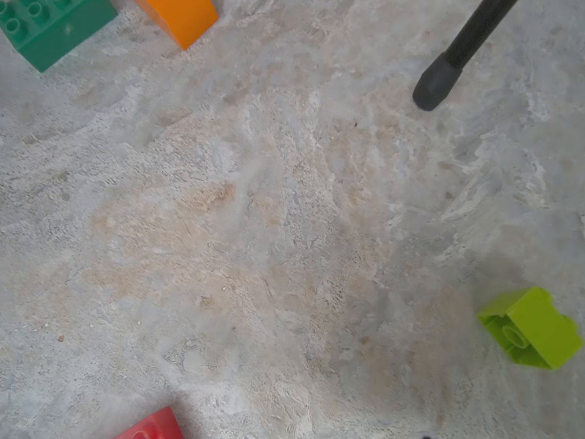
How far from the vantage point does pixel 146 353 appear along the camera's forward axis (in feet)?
0.618

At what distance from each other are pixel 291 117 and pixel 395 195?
81 mm

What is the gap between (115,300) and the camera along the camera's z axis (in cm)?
19.7

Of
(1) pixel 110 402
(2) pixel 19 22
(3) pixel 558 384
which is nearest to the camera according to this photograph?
(3) pixel 558 384

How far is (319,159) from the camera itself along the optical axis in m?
0.210

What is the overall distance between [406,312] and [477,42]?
0.138m

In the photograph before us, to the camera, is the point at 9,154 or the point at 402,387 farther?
the point at 9,154

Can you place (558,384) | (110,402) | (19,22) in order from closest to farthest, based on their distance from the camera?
(558,384), (110,402), (19,22)

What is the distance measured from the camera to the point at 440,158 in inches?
8.00

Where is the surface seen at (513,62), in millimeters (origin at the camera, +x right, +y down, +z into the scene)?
(140, -91, 216)

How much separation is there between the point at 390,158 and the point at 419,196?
28mm

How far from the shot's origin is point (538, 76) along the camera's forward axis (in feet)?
0.695

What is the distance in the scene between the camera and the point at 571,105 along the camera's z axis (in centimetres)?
20.5

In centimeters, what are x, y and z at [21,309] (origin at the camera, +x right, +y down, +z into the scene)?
(-16.4, 5.1, 20.1)

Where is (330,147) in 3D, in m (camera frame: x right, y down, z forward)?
(0.024, -0.040, 0.212)

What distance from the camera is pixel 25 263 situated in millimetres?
209

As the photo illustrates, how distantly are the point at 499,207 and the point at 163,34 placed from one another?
9.51 inches

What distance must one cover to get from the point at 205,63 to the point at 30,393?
218mm

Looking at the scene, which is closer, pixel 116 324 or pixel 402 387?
pixel 402 387

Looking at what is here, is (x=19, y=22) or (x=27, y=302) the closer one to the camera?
(x=27, y=302)

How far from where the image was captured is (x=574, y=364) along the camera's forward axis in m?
0.164

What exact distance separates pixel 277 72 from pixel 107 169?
0.124 metres

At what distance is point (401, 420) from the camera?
6.47 inches
